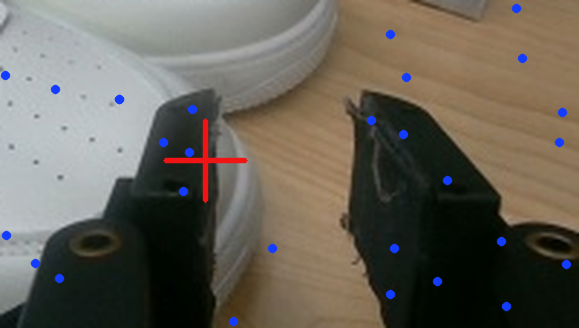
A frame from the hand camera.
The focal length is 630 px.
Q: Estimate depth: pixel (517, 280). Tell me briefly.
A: Maybe 7.0 centimeters.
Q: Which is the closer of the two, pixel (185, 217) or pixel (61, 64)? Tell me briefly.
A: Pixel (185, 217).
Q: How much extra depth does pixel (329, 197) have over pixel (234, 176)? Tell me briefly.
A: Approximately 4.9 centimeters.
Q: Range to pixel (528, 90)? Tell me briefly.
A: I'd say 23.9 centimeters.
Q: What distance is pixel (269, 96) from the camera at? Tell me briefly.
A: Its depth is about 21.9 centimeters.
